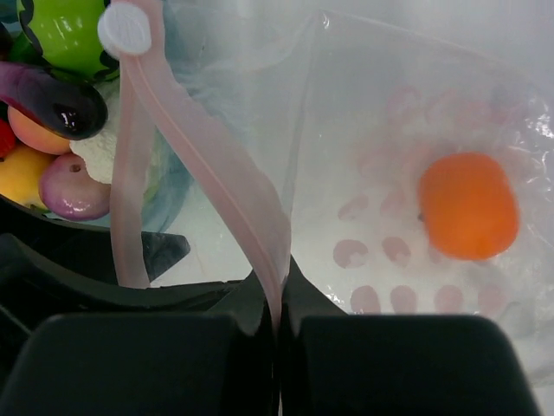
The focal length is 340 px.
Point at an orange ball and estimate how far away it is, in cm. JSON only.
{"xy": [468, 204], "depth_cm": 23.7}
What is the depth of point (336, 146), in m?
0.304
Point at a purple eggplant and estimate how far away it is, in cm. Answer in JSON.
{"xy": [66, 106], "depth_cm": 22.8}
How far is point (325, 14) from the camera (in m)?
0.285
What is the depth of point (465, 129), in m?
0.269
